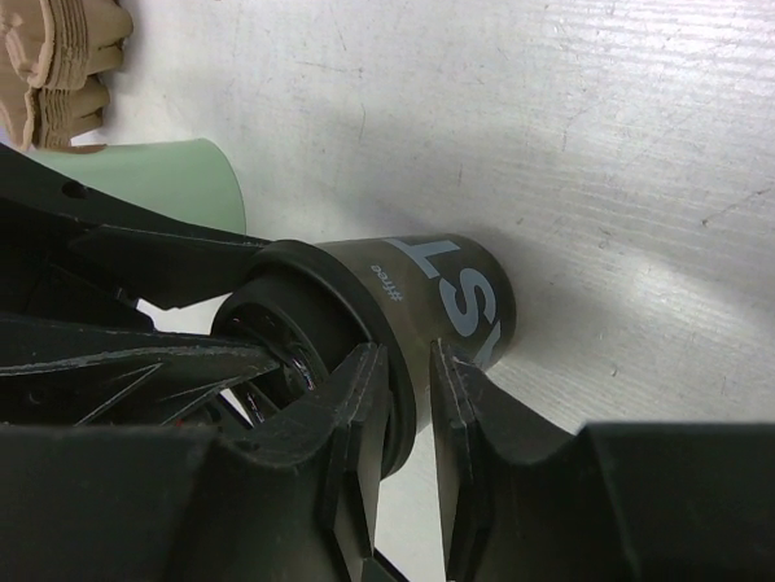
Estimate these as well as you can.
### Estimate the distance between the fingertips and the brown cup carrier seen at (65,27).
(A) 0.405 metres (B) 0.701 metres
(A) 0.405 metres

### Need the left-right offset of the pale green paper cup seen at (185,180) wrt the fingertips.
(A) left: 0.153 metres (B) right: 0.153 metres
(A) left: 0.153 metres

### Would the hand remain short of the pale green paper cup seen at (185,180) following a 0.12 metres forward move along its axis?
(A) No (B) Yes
(B) Yes

